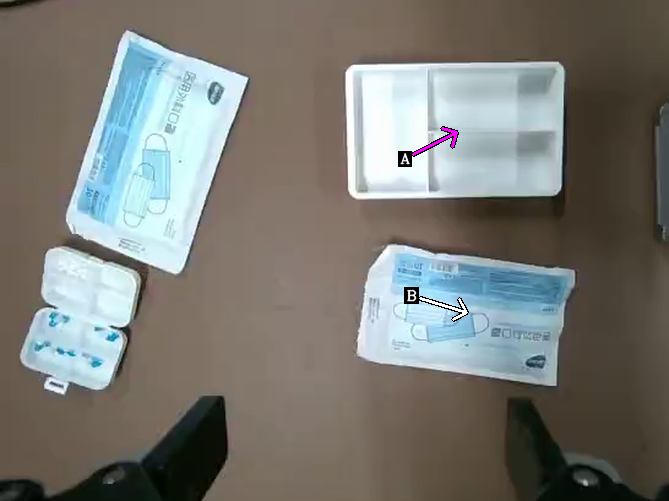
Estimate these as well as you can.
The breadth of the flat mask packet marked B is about 6 inches.
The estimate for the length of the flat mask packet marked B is 10 inches.
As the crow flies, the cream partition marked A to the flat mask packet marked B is 8 inches.
